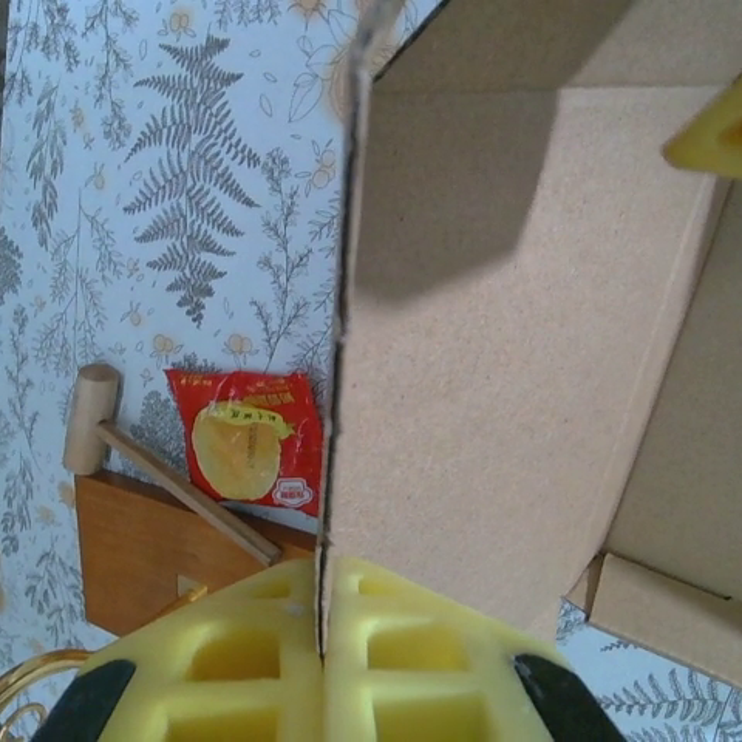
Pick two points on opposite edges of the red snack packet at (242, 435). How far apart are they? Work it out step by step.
True size ≈ 7.5 cm
Opposite edges: (239, 500), (246, 371)
Size in the image = √((246 - 239)² + (500 - 371)²) = 129 px
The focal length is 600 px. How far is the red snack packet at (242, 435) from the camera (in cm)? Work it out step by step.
Depth = focal length × true size / size in the image = 600 × 7.5 / 129 = 34.9 cm
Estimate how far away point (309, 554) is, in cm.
33.2
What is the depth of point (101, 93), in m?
0.36
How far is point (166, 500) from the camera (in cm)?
38.4
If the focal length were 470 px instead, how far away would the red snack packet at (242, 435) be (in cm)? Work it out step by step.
Depth = focal length × true size / size in the image = 470 × 7.5 / 129 = 27.3 cm
